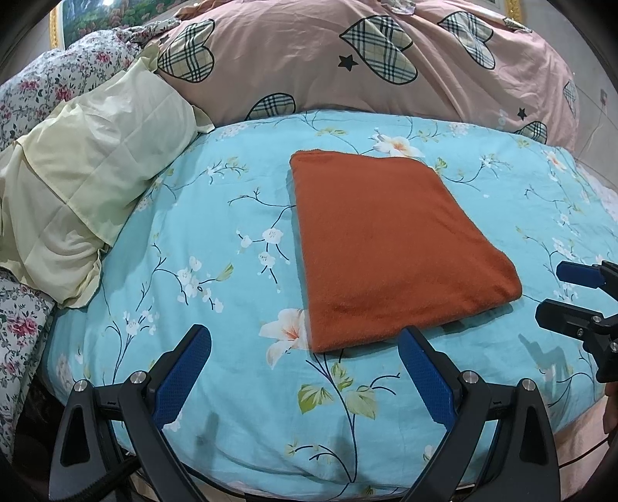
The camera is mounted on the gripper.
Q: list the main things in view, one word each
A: cloth, bedsheet, gripper, blanket
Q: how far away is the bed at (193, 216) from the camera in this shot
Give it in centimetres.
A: ~35.4 centimetres
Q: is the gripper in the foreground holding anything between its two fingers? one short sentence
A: No, the gripper's fingers are open and empty.
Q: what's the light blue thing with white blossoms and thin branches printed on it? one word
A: bedsheet
